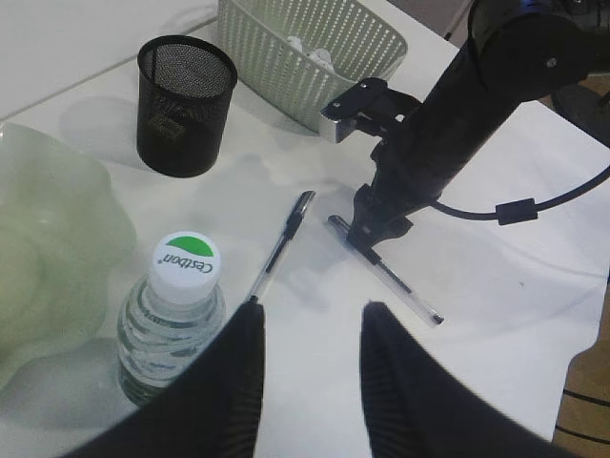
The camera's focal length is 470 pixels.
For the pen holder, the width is 78 mm.
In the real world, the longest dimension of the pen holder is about 131 mm.
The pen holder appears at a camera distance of 394 mm.
